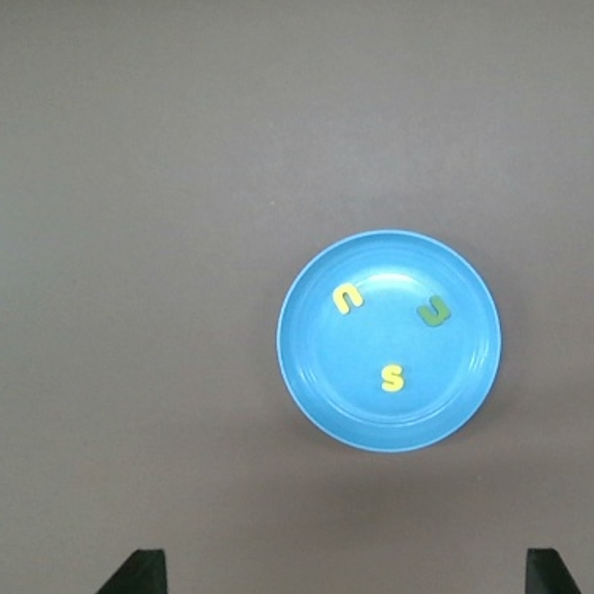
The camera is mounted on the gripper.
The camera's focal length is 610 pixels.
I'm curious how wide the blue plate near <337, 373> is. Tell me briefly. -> Best guess: 19.7 centimetres.
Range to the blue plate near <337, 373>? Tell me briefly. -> 55.8 centimetres.
